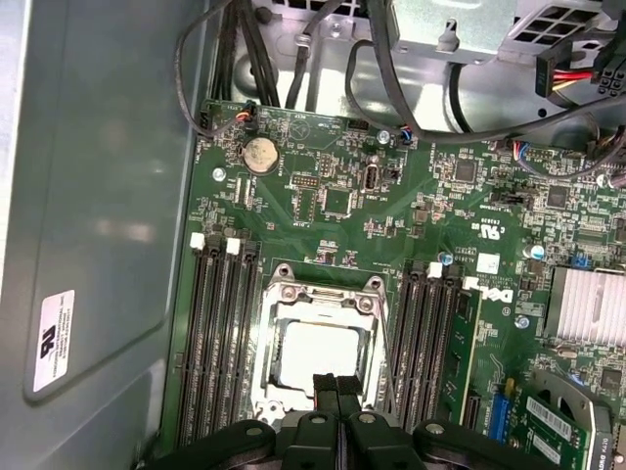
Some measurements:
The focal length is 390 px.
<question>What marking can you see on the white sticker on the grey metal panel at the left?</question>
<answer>It has a black recycled-style UL safety mark, which looks like the letters 'RU', with small print beside it.</answer>
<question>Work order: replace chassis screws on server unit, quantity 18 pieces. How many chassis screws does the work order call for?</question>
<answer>18 pieces</answer>
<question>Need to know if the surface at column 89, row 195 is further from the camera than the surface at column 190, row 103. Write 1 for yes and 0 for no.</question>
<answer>0</answer>
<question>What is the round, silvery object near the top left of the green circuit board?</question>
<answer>A coin cell battery</answer>
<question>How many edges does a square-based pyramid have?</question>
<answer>Eight</answer>
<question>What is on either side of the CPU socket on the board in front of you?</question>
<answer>Rows of memory slots</answer>
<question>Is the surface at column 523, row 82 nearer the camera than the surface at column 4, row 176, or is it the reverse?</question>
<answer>surface at column 4, row 176</answer>
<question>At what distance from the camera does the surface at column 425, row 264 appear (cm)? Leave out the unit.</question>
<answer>21.9</answer>
